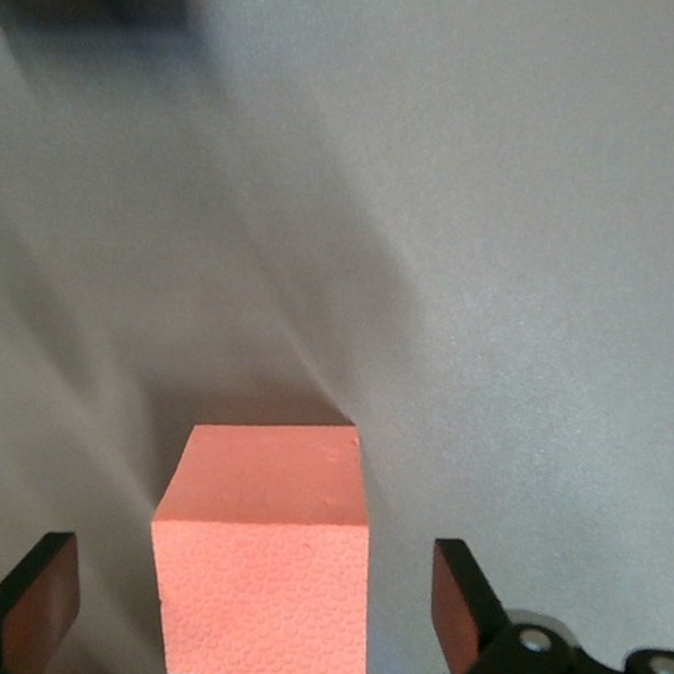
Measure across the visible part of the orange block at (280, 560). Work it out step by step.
Physical size ≈ 5.8 cm
Endpoints: (155, 559), (366, 562)
Size in pixels = √((366 - 155)² + (562 - 559)²) = 211 px
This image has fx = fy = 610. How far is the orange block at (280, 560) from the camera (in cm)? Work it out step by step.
Distance = focal length × physical size / size in pixels = 610 × 5.8 / 211 = 16.8 cm
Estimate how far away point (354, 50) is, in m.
0.183
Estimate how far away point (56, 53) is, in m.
0.189
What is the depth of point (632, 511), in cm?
21.9
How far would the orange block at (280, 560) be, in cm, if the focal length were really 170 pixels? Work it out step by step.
Distance = focal length × physical size / size in pixels = 170 × 5.8 / 211 = 4.7 cm
